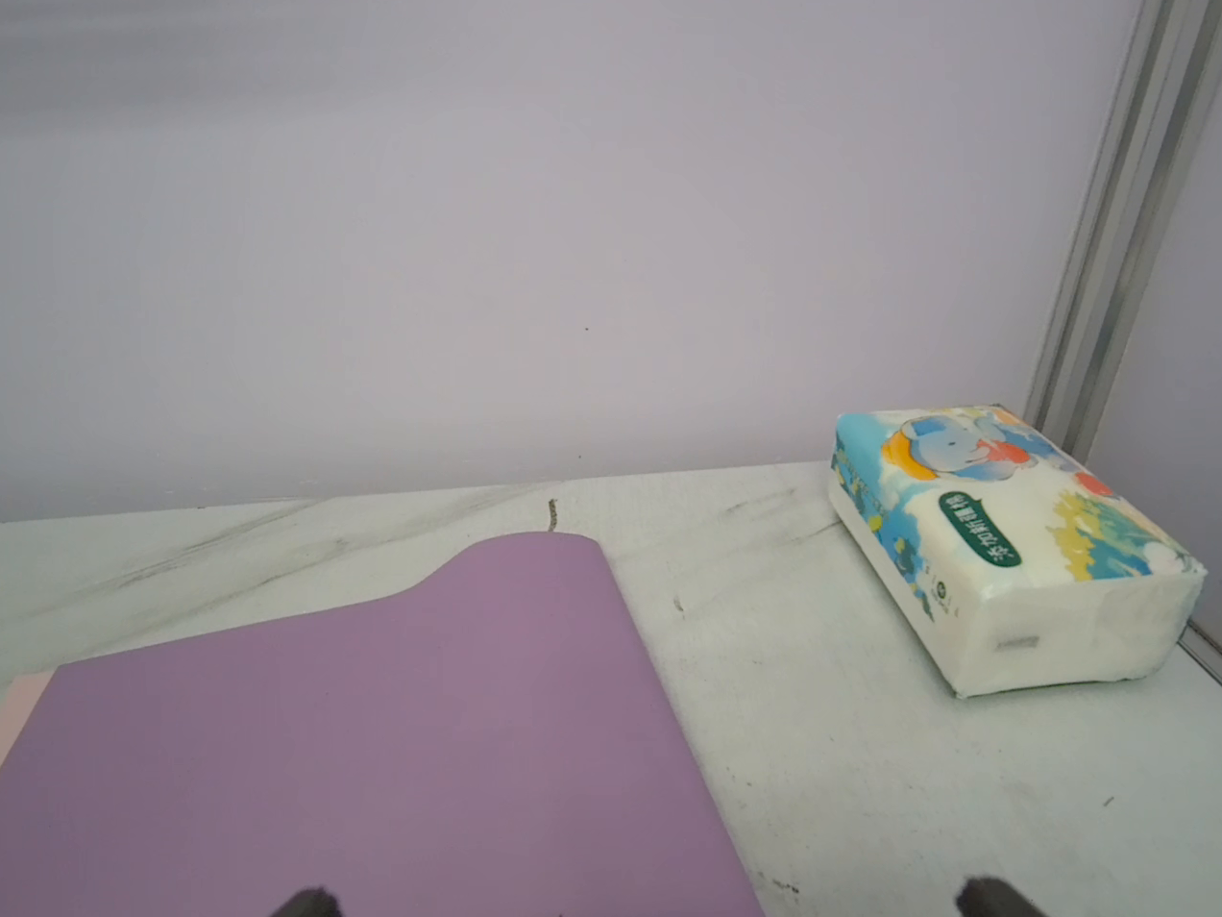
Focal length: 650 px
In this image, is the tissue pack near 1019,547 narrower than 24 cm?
yes

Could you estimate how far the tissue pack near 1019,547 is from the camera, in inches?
9.2 in

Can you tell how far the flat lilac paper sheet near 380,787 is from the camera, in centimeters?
23.5 cm

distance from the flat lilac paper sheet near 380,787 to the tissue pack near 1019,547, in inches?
9.7 in

